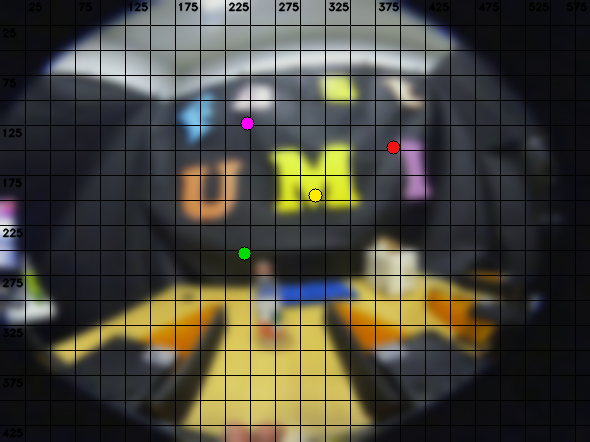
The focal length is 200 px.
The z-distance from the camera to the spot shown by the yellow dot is 77.5 cm.
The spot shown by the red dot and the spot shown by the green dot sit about 86.4 cm from each other.
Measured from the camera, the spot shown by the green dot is 74.9 cm away.
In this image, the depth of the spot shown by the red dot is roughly 79.2 cm.
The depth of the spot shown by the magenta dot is 82.4 cm.
